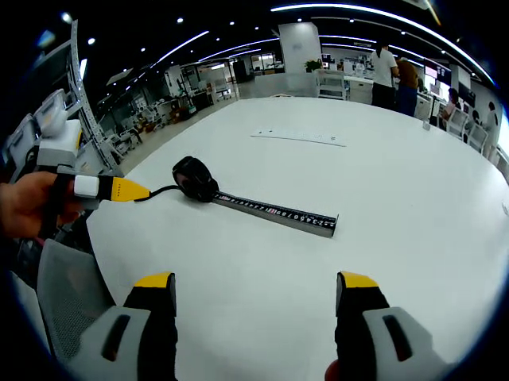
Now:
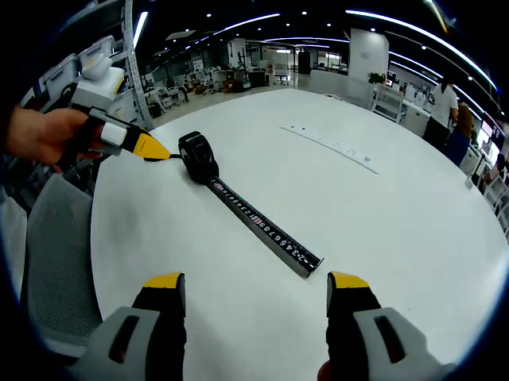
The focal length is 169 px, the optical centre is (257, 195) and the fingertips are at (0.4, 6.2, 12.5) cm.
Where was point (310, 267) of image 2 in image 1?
[331, 226]
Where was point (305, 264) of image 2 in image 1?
[326, 226]
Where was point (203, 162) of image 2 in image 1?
[205, 181]
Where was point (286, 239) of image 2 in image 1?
[303, 215]
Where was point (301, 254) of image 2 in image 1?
[320, 220]
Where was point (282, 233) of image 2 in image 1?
[298, 212]
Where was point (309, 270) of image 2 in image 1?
[332, 228]
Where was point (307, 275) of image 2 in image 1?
[331, 233]
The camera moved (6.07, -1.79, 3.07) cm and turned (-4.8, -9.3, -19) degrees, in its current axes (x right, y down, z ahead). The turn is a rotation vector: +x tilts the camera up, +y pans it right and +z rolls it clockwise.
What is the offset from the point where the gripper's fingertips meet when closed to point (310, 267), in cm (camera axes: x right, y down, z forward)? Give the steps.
Match in image 1: (331, 226)
Lens distortion: small
Corrected for the turn = (331, 226) rotated by (4.8, 9.3, 19) degrees = (351, 242)
Disparity in x = 351 - 310 = 41 px
Pixels from centre = 351 - 257 = 94 px
Depth = (focal length × move right - pixels from centre × move ahead) / disparity = (169 × 6.07 - 94 × 3.07) / 41 = (1025.83 - 288.58) / 41 = 737.25 / 41 = 18.0 cm
Right of the camera ≈ 6.3 cm
Down from the camera ≈ 8.5 cm
From the fingertips = (right, down, depth) - fingertips = (6.3, 8.5, 18.0) - (0.4, 6.2, 12.5) = (5.9, 2.3, 5.5) cm
If I closed now, would that point be between the fingertips? no
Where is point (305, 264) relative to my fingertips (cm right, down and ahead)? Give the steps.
Match in image 1: (326, 226)
Lens distortion: small
Corrected for the turn = (326, 226) rotated by (4.8, 9.3, 19) degrees = (346, 240)
Disparity in x = 346 - 305 = 41 px
Pixels from centre = 346 - 257 = 89 px
Depth = (focal length × move right - pixels from centre × move ahead) / disparity = (169 × 6.07 - 89 × 3.07) / 41 = (1025.83 - 273.23) / 41 = 752.6 / 41 = 18.4 cm
Right of the camera ≈ 5.7 cm
Down from the camera ≈ 8.3 cm
From the fingertips = (right, down, depth) - fingertips = (5.7, 8.3, 18.4) - (0.4, 6.2, 12.5) = (5.3, 2.1, 5.9) cm
If I closed now, would that point be between the fingertips? no
